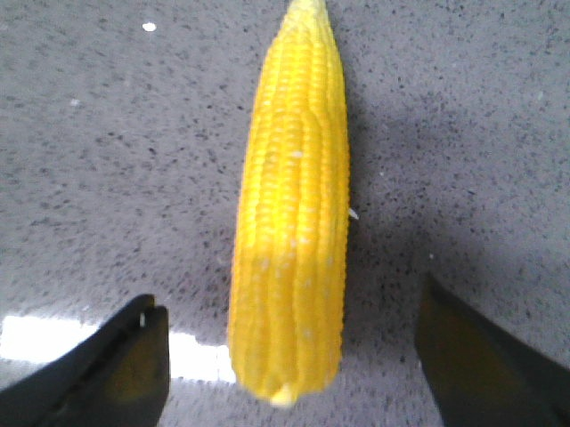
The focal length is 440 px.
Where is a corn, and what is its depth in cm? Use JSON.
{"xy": [289, 253], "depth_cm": 16.8}
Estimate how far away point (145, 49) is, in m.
0.23
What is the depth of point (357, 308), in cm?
21.6
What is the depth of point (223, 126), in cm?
22.4
